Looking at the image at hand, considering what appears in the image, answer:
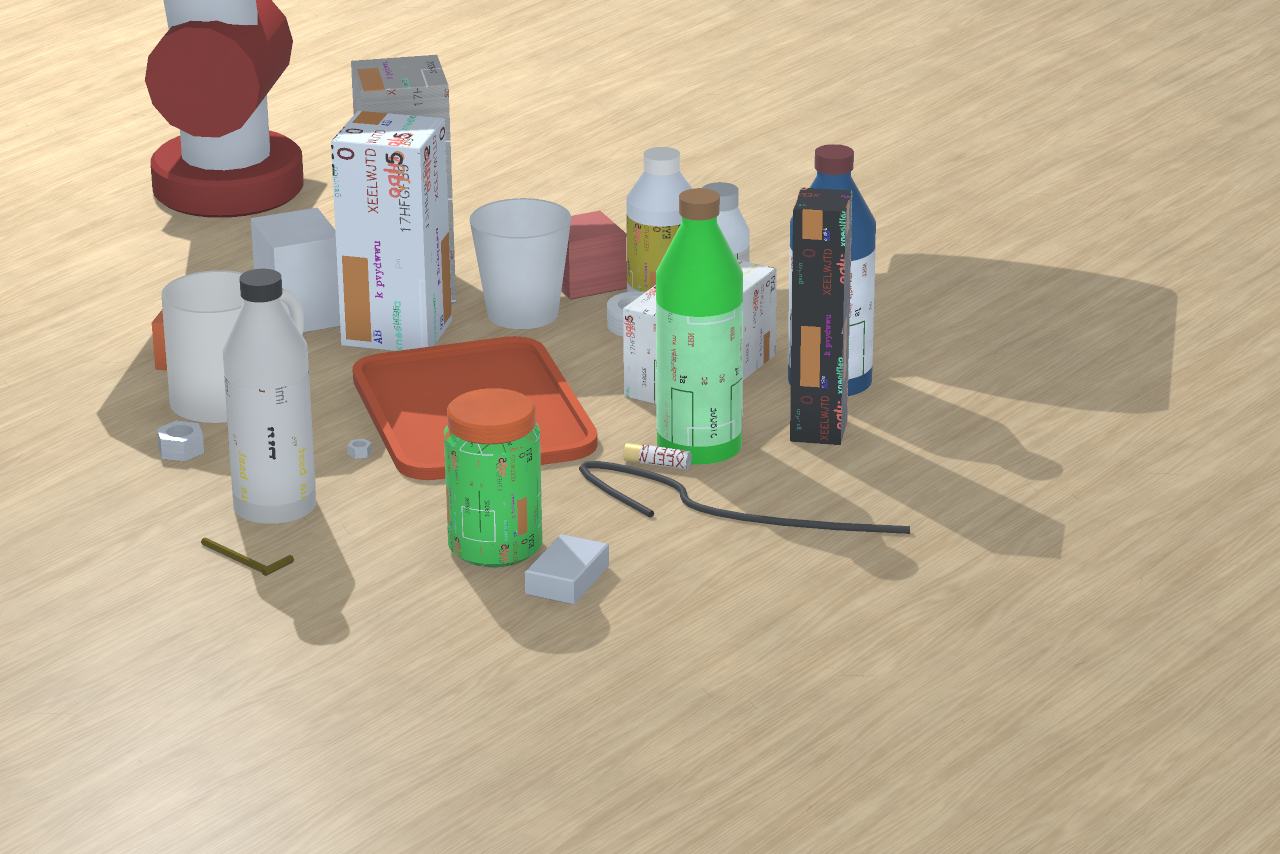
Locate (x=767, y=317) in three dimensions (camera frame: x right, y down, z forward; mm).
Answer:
(101, -87, 2725)

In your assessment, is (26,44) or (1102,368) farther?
(26,44)

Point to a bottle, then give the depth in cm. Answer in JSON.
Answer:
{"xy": [699, 336], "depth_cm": 253.9}

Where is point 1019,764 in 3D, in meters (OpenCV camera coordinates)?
(0.244, 0.217, 2.210)

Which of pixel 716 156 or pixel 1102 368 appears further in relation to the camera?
pixel 716 156

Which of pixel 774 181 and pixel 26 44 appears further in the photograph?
pixel 26 44

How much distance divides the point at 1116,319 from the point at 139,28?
113.6 cm

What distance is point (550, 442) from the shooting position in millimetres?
2615

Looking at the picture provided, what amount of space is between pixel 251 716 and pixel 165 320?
47.3cm

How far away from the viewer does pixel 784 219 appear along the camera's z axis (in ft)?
9.84

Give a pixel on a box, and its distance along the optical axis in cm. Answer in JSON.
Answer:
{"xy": [392, 231], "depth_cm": 271.8}

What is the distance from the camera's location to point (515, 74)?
331.9cm

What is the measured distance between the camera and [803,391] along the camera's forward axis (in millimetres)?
2597

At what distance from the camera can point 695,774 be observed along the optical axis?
220.2 cm

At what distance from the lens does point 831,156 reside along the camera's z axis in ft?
8.59

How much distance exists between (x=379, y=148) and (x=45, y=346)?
330 millimetres

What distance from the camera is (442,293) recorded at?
2.78 metres

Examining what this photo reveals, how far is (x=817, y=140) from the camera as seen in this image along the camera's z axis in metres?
3.16

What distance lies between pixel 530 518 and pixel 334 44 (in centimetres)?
108.0
